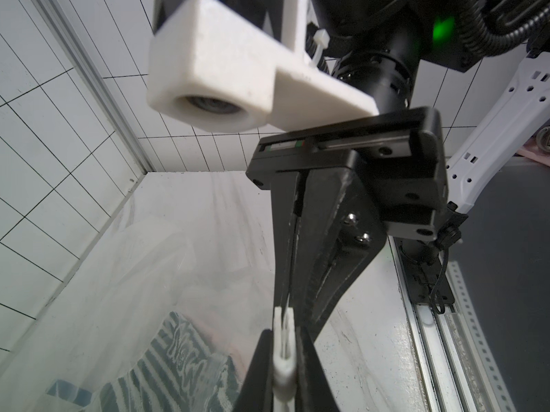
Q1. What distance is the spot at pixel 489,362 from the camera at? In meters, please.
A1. Approximately 0.339 m.

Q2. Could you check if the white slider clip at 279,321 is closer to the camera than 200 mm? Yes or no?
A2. Yes.

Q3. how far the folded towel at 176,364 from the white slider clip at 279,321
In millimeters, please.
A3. Approximately 380 mm.

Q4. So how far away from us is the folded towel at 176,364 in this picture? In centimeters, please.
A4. Approximately 37.4 cm.

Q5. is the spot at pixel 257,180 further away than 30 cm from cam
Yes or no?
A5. No.

